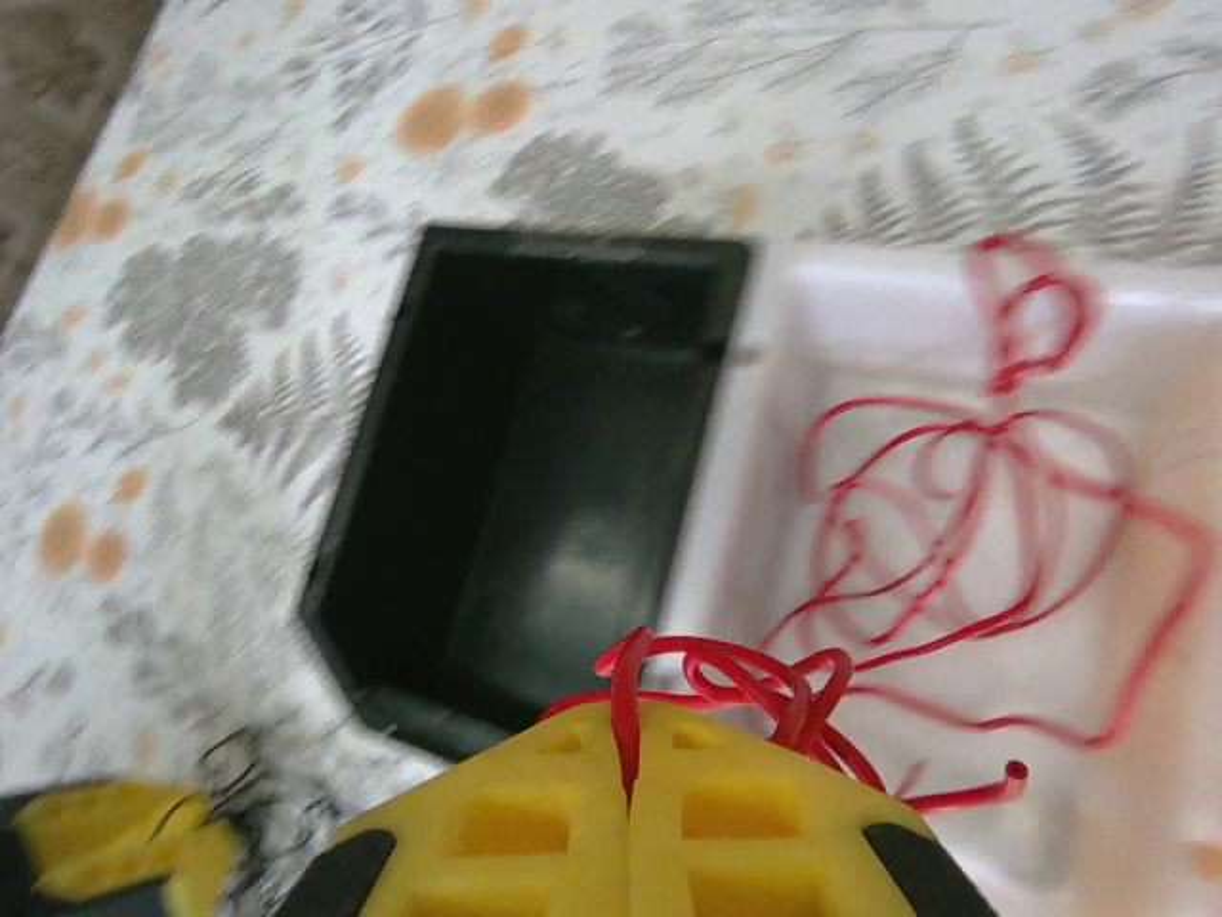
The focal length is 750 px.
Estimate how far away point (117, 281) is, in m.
0.448
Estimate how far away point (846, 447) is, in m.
0.260
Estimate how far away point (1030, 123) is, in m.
0.266
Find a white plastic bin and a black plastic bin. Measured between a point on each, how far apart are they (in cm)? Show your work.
White plastic bin: pixel (1114, 830), depth: about 18.2 cm
Black plastic bin: pixel (503, 530), depth: about 30.3 cm
Gap across the image: about 18.0 cm
Depth gap = 30.3 - 18.2 = 12.1 cm
Distance = sqrt(gap across the image^2 + depth gap^2) = sqrt(18.0^2 + 12.1^2) = 21.7 cm
